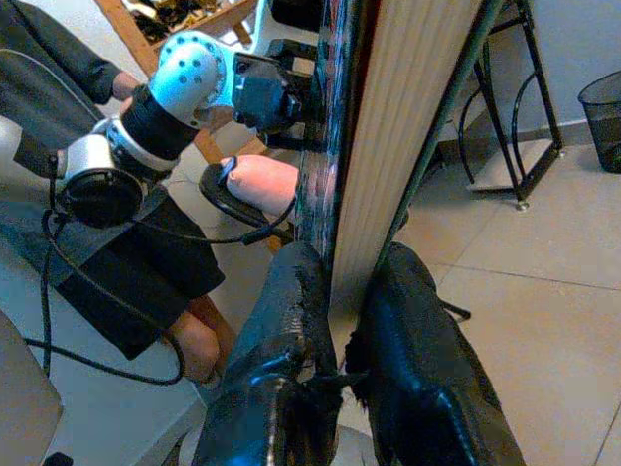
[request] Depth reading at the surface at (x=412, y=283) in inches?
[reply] I'd estimate 3.0 inches.
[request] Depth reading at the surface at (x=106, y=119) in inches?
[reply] I'd estimate 13.8 inches.
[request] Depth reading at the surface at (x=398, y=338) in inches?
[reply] I'd estimate 2.6 inches.
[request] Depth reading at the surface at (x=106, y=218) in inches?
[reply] I'd estimate 14.0 inches.
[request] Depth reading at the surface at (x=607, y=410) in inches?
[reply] I'd estimate 30.7 inches.
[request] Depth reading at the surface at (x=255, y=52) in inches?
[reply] I'd estimate 8.9 inches.
